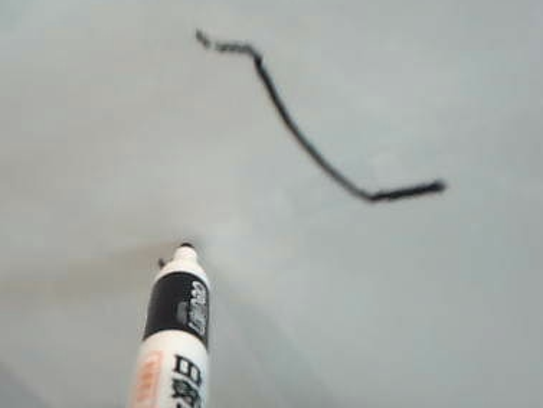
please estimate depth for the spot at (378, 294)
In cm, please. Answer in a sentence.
The spot at (378, 294) has a depth from the camera of 16.3 cm.

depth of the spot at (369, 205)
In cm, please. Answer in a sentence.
The range from the camera to the spot at (369, 205) is 15.4 cm.

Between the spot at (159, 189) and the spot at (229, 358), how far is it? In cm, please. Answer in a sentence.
As the crow flies, the spot at (229, 358) to the spot at (159, 189) is 5.7 cm.

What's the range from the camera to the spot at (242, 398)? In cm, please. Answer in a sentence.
The distance between the lens and the spot at (242, 398) is 20.7 cm.

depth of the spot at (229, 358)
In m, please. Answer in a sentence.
The spot at (229, 358) is at a depth of 0.202 m.

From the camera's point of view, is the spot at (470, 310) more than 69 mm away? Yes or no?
yes

